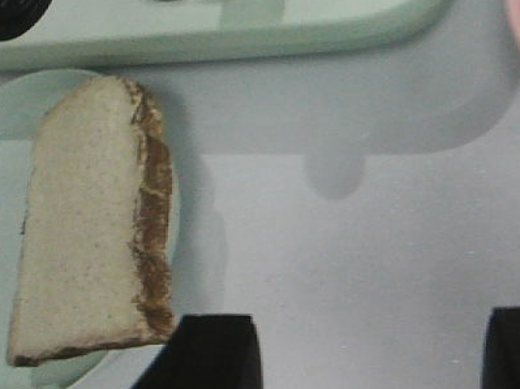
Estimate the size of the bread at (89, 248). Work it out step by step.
True size ≈ 13.6 cm
Endpoints: (89, 81), (89, 350)
Size in pixels = 350 − 81 = 269 px
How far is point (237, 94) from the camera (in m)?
0.353
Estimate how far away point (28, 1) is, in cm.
34.3
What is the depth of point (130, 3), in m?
0.317
